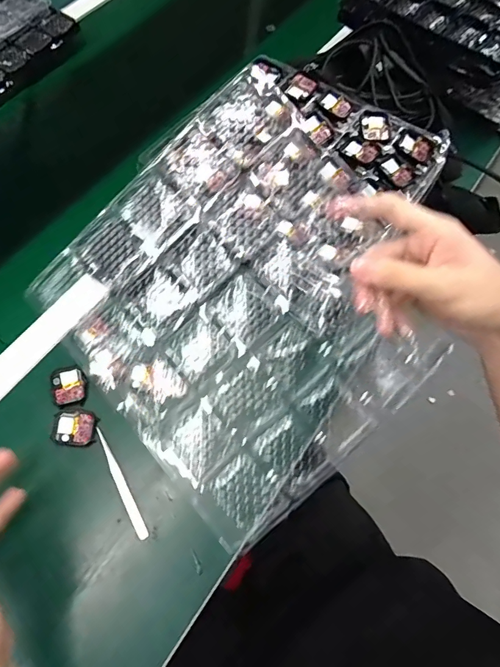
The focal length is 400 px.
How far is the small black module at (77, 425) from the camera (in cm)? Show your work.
Edges: (52, 428), (96, 428)
Real size across the line of sight ≈ 4.8 cm
Size in the image = 96 − 52 = 44 px
Distance = focal length × real size / size in the image = 400 × 4.8 / 44 = 43.6 cm
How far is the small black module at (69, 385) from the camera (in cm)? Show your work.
Edges: (68, 368), (68, 406)
Real size across the line of sight ≈ 4.3 cm
Size in the image = 406 − 368 = 38 px
Distance = focal length × real size / size in the image = 400 × 4.3 / 38 = 45.3 cm
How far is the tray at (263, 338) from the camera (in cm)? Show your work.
Edges: (142, 167), (357, 444)
Real size across the line of sight ≈ 28.9 cm
Size in the image = √((357 − 142)² + (444 − 167)²) = 351 px
Distance = focal length × real size / size in the image = 400 × 28.9 / 351 = 32.9 cm
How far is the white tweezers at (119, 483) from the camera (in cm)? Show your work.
Edges: (96, 429), (145, 540)
Real size across the line of sight ≈ 12.5 cm
Size in the image = √((145 − 96)² + (540 − 429)²) = 121 px
Distance = focal length × real size / size in the image = 400 × 12.5 / 121 = 41.3 cm
